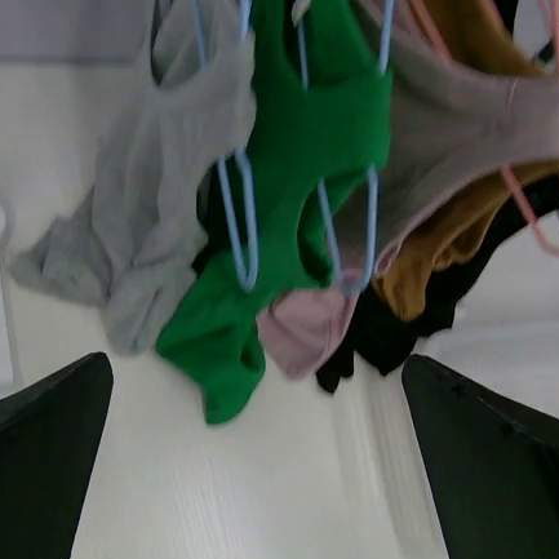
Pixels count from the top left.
1. Would the green garment at (327, 131) remain out ahead of the end effector after it moves 24 centimetres forward? (yes/no)
No
2. 53 centimetres forward along the gripper axis — would that still leave it short of the grey garment at (120, 257)? (yes/no)
No
3. From the jaws, how far left or right is the grey garment at (120, 257), in centimeters? Count left as positive.
14.7
4. How far is the green garment at (327, 131) laterally from where the fingertips are, in centimeters? Use signs: + is left.
-3.4
